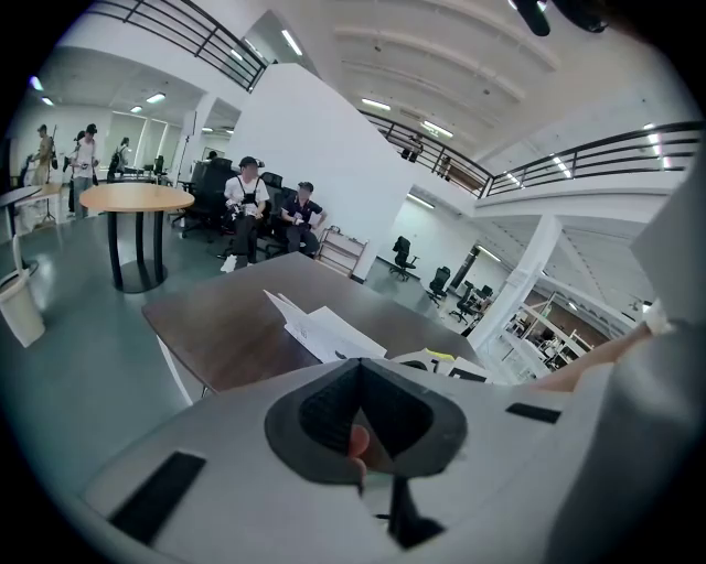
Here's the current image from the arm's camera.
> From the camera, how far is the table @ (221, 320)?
About 33.9 cm.
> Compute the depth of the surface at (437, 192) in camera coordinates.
About 349.9 cm.
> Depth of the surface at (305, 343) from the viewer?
About 39.5 cm.
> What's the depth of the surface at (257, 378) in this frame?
About 27.3 cm.
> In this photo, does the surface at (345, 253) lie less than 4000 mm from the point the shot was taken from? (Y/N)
Y.
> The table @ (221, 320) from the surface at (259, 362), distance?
About 15.3 cm.
